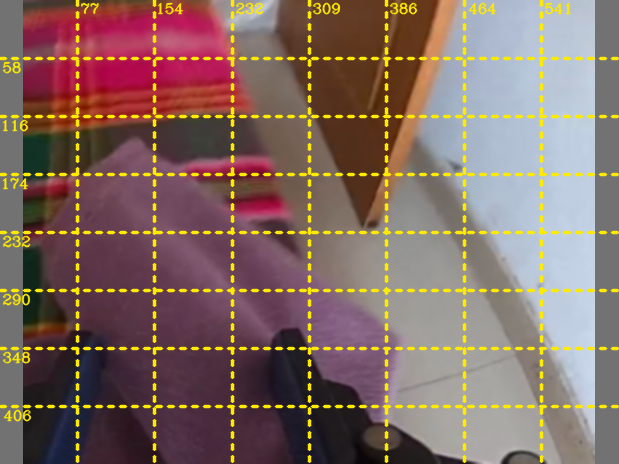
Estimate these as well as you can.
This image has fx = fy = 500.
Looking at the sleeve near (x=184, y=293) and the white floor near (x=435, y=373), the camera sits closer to the sleeve.
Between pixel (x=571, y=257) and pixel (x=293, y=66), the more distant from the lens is pixel (x=293, y=66).
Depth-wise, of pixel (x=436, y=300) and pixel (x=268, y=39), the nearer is pixel (x=436, y=300).
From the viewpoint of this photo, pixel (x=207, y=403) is 0.109 metres away.
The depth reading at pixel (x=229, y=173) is 0.226 metres.
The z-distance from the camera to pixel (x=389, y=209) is 1.280 metres.
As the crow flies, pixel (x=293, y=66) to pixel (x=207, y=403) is 1.672 metres.
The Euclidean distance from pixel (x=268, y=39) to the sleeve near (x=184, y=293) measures 1.848 metres.
